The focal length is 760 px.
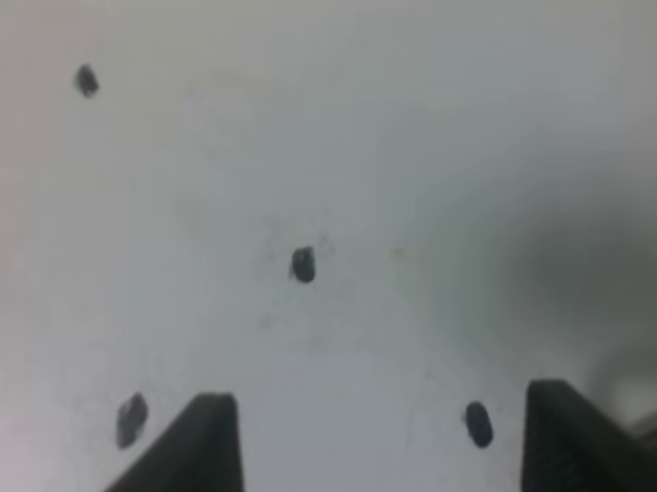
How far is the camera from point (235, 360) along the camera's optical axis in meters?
0.247

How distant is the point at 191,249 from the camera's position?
25.0 centimetres

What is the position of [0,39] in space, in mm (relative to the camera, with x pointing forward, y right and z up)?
(256, -108, 68)

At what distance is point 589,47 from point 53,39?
0.582ft

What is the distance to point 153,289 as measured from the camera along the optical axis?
0.817 feet

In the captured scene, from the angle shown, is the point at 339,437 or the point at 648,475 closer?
the point at 648,475

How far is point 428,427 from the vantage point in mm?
244

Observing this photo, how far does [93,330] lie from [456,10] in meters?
0.158

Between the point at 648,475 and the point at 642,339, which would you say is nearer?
the point at 648,475

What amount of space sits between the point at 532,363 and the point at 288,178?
0.323 ft

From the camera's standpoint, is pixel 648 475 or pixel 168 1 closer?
pixel 648 475

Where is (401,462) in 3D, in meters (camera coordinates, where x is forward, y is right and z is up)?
(0.243, 0.023, -0.068)

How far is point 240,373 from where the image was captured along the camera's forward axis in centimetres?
24.7

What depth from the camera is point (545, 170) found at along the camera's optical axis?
0.819 ft

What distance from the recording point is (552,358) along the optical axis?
0.803 feet

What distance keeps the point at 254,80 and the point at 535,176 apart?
0.098 m

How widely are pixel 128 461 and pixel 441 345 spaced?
0.105m

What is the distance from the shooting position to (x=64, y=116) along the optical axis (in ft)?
0.833

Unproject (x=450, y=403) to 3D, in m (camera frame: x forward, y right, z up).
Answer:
(0.244, 0.039, -0.050)

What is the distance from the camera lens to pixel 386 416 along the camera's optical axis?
24.4 cm

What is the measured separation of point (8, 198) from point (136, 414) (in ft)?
0.266
